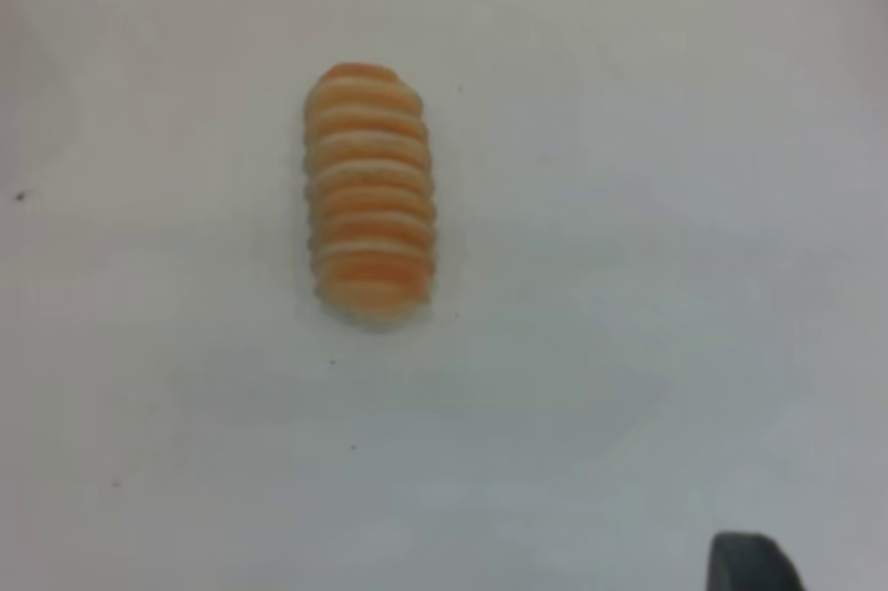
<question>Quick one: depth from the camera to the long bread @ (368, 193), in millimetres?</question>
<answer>447</answer>
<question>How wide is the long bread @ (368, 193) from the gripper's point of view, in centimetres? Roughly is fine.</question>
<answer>6</answer>
